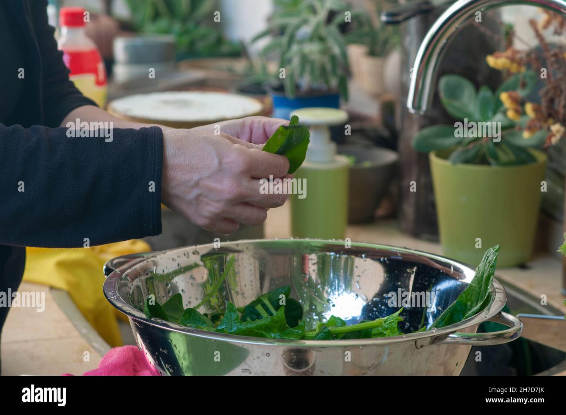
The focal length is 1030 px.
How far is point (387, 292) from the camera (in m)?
0.854
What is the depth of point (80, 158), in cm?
77.8
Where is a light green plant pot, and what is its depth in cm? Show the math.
Location: (487, 207)
Opposite edges: (435, 196), (537, 219)
Span in pixels = sqrt((537 - 435)^2 + (219 - 196)^2) = 105 px
Actual span ≈ 12.8 cm
Depth = focal length * actual span / span in pixels = 1030 * 12.8 / 105 = 125.6 cm
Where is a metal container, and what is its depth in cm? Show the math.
Location: (318, 296)
Opposite edges: (106, 296), (520, 322)
Span in pixels = sqrt((520 - 106)^2 + (322 - 296)^2) = 415 px
Actual span ≈ 33.6 cm
Depth = focal length * actual span / span in pixels = 1030 * 33.6 / 415 = 83.4 cm
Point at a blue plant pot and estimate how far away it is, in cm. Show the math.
Location: (301, 103)
Opposite edges: (273, 106), (339, 99)
Span in pixels = sqrt((339 - 273)^2 + (106 - 99)^2) = 66 px
Actual span ≈ 10.2 cm
Depth = focal length * actual span / span in pixels = 1030 * 10.2 / 66 = 159.2 cm
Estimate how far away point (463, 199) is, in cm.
125.6
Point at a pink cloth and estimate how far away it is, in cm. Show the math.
Location: (121, 363)
Opposite edges: (63, 375), (145, 359)
Span in pixels = sqrt((145 - 63)^2 + (375 - 359)^2) = 84 px
Actual span ≈ 7.2 cm
Depth = focal length * actual span / span in pixels = 1030 * 7.2 / 84 = 88.3 cm
